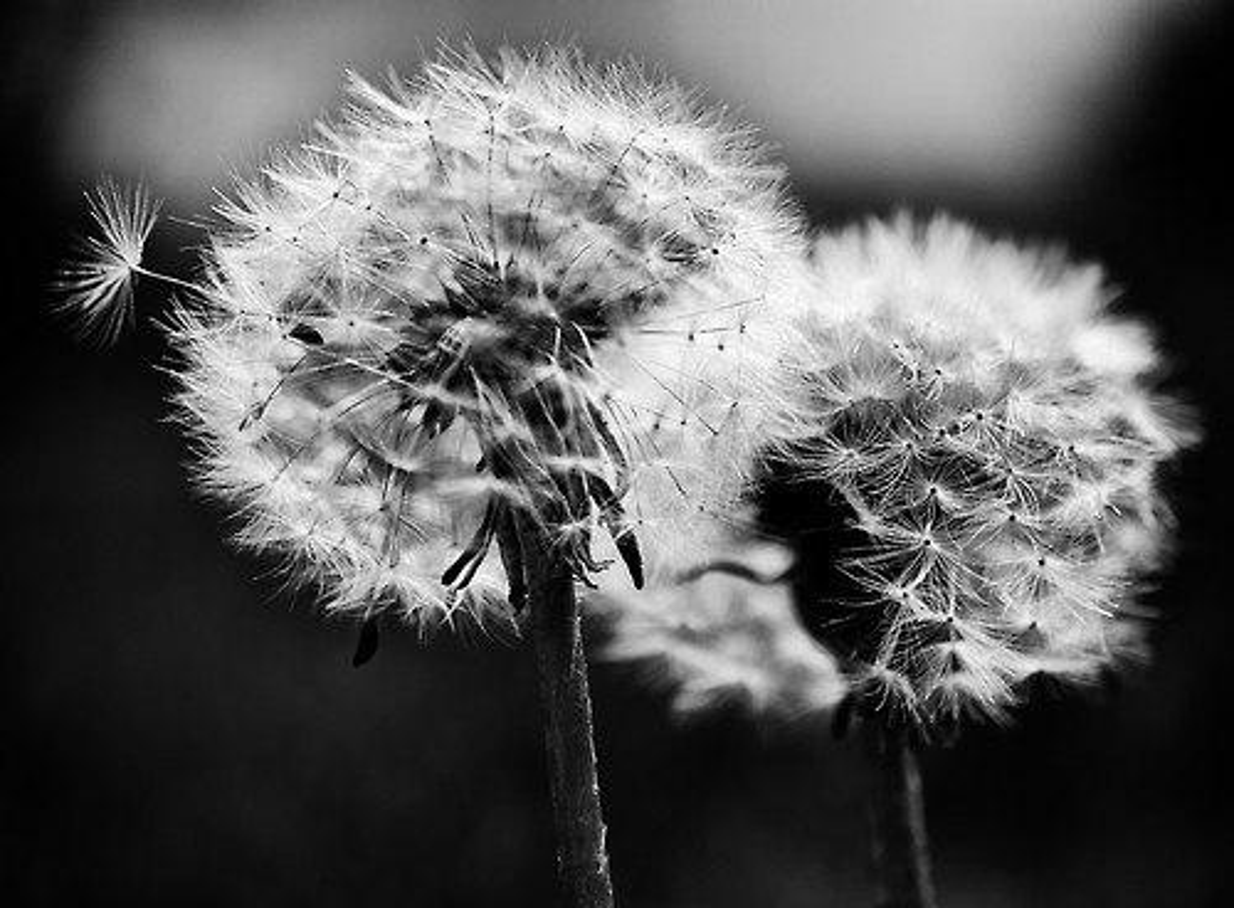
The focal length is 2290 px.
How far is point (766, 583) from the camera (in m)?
0.173
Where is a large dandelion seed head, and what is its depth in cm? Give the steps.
Position in the image: (487, 331)
Endpoints: (201, 474), (778, 183)
Size in pixels = sqrt((778 - 201)^2 + (474 - 183)^2) = 646 px
Real size: about 4.5 cm
Depth = focal length * real size / size in pixels = 2290 * 4.5 / 646 = 16.0 cm
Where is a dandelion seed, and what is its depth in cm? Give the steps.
Position in the image: (107, 262)
Endpoints: (87, 336), (129, 188)
Size in pixels = sqrt((129 - 87)^2 + (336 - 188)^2) = 154 px
Real size: about 1.1 cm
Depth = focal length * real size / size in pixels = 2290 * 1.1 / 154 = 16.4 cm
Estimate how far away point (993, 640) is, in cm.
16.7
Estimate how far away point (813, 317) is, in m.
0.171
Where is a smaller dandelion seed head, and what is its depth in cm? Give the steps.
Position in the image: (973, 465)
Endpoints: (953, 223), (988, 711)
Size in pixels = sqrt((988 - 953)^2 + (711 - 223)^2) = 489 px
Real size: about 3.6 cm
Depth = focal length * real size / size in pixels = 2290 * 3.6 / 489 = 16.9 cm
